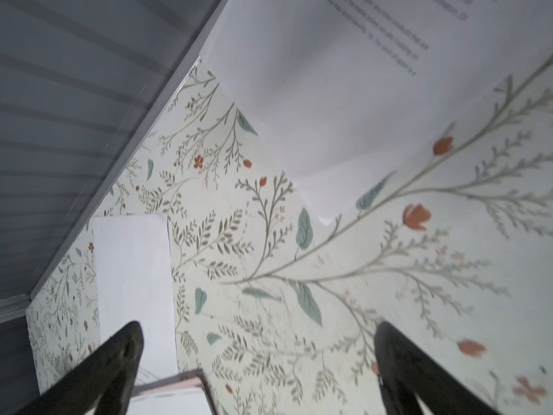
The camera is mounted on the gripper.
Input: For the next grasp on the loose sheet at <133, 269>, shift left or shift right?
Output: The answer is left.
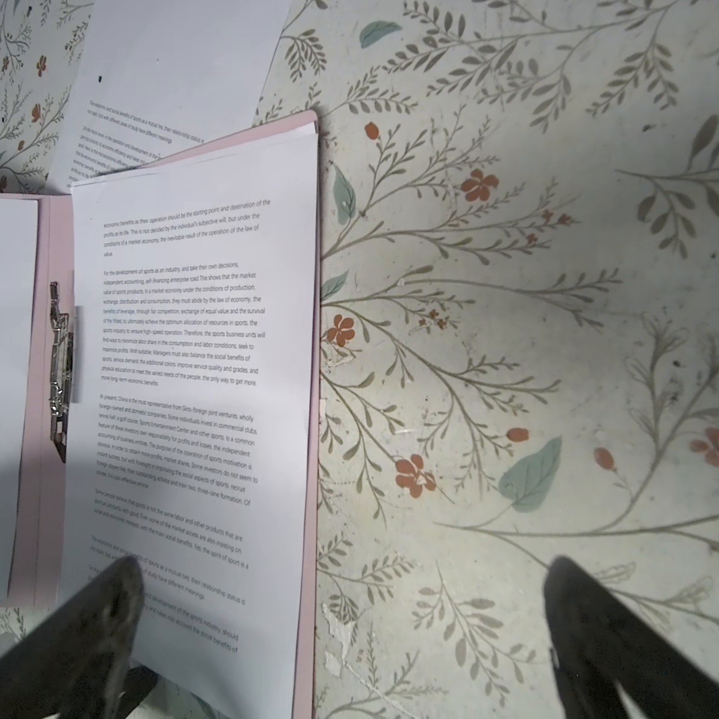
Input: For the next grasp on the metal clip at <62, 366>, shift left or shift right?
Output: The answer is left.
